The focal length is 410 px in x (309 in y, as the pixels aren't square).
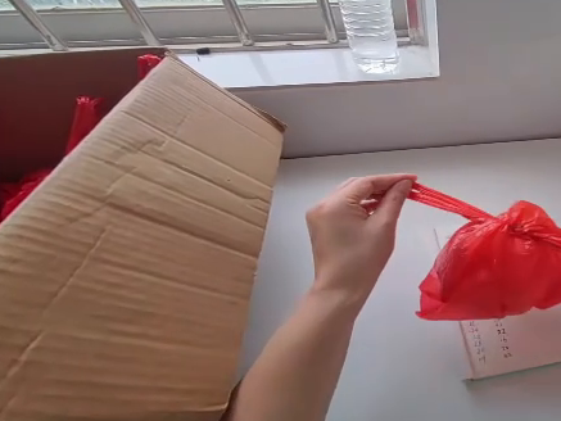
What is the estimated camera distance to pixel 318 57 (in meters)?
0.66

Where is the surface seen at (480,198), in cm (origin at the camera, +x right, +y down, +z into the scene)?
(53.0, -2.6, 107.5)

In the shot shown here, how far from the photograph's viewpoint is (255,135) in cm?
49.5

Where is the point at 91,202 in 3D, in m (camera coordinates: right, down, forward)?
(-0.105, -0.010, 0.328)

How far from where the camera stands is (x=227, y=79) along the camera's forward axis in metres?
0.75

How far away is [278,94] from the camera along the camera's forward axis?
75.4 centimetres

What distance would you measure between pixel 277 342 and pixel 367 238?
100mm

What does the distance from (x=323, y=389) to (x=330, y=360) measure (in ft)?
0.08

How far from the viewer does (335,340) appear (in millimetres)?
315

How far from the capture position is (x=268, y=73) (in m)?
0.71

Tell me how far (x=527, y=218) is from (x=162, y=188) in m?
0.28

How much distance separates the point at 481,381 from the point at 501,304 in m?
0.10

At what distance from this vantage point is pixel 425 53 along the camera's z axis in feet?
1.83

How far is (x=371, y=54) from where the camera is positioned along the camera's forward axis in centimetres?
52.8

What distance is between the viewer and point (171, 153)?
0.40m

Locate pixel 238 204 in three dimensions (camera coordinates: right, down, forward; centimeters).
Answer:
(-3.3, -0.8, 41.2)
